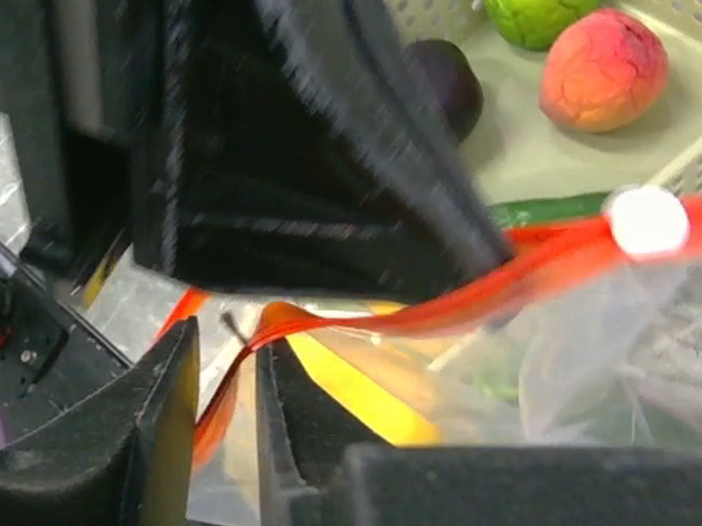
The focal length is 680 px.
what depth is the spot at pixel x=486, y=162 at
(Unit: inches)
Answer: 17.7
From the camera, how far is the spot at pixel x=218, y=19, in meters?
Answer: 0.107
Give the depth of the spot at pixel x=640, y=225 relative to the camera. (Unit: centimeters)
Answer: 15.9
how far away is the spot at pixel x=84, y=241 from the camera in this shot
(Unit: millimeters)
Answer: 130
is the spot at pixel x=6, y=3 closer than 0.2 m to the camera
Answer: yes
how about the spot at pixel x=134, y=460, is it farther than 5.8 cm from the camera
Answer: yes
